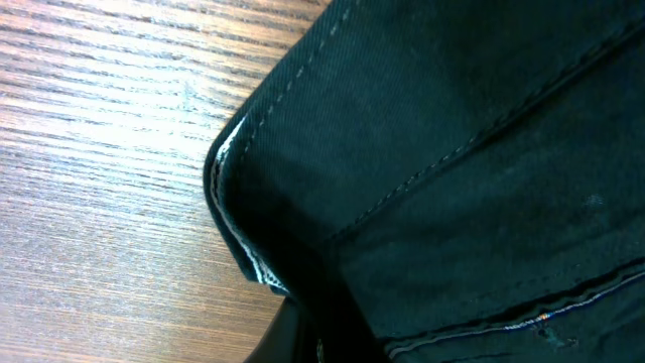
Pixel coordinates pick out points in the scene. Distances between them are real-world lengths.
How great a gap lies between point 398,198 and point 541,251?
0.141 ft

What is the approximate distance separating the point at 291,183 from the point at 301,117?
1.6 centimetres

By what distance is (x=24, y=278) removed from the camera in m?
0.115

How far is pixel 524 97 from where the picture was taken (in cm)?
6.3

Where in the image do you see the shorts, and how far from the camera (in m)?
[484,151], 0.070 m

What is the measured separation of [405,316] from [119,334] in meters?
0.125

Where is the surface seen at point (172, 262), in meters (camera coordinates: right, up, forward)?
(-0.048, -0.026, 0.104)

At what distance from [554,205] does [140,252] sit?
11.5 centimetres

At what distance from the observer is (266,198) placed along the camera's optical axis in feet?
0.250

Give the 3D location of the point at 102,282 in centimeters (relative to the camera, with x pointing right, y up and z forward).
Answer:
(-7.8, -3.6, 11.4)

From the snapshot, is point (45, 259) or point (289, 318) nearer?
point (289, 318)

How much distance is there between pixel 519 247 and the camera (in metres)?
0.084

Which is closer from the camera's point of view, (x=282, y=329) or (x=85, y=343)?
(x=282, y=329)

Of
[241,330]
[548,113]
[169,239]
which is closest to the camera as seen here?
[548,113]

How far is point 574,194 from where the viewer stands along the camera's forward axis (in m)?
0.075

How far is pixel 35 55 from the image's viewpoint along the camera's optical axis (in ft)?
0.202

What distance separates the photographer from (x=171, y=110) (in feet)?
0.222

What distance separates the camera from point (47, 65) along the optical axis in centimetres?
6.3
